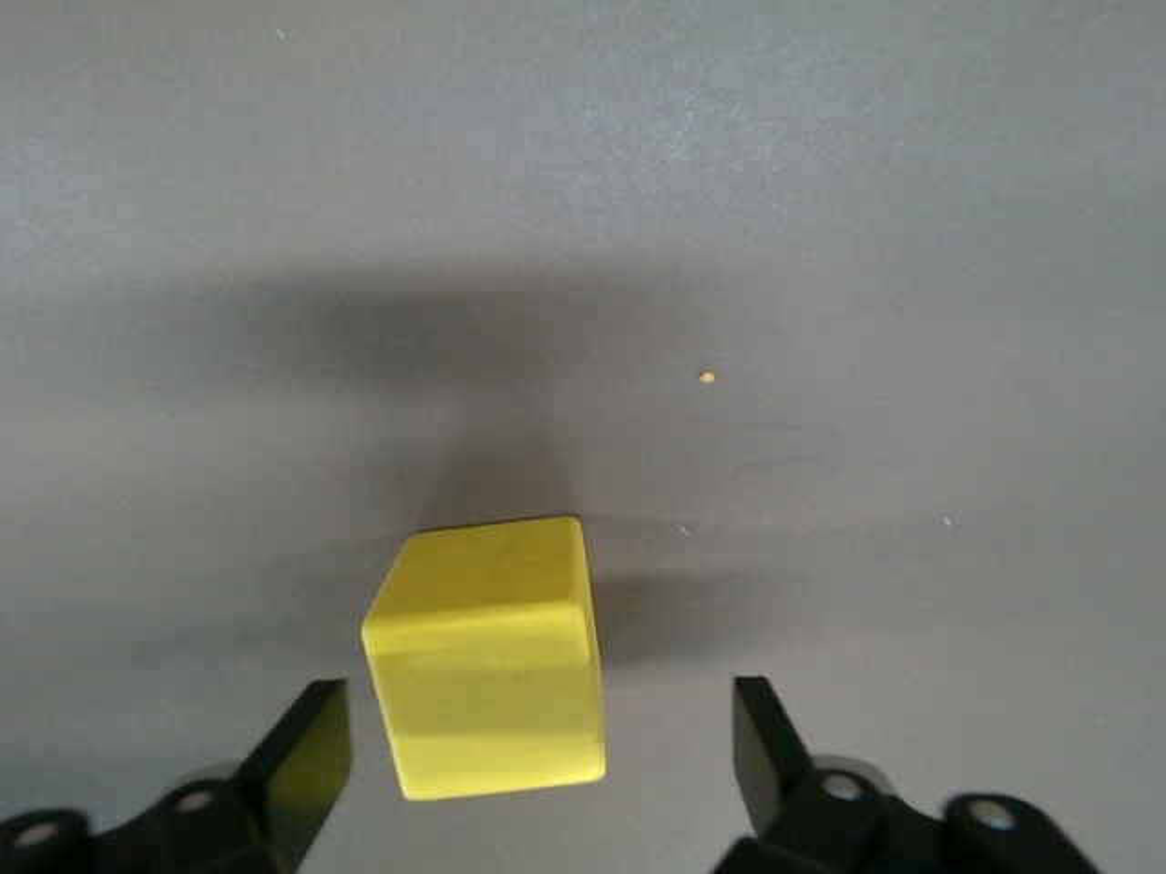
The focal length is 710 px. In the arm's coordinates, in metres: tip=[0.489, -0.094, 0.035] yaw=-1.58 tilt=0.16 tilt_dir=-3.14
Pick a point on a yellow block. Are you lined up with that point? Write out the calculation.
Yellow block: at (489, 656)
Where the gripper would land: (540, 696)
Error right in the image ≈ -0.010 m
Error up in the image ≈ 0.016 m
Image right, in the arm's axes = (cos(yaw), sin(yaw)) = (cos(-1.58), sin(-1.58)) = (-0.009, -1.000)
Image up, in the arm's axes = (-sin(yaw), cos(yaw)) = (1.000, -0.009)
Move = error right × image right + error up × image up = -0.010 × (-0.009, -1.000) + 0.016 × (1.000, -0.009) = (0.016, 0.010) m
Goal = tip + move = (0.489, -0.094) + (0.016, 0.010) = (0.505, -0.084) m
Distance to move = √(0.016² + 0.010²) = 0.019 m
Lined up (within 0.02 m)? 0.019 < 0.02, so yes
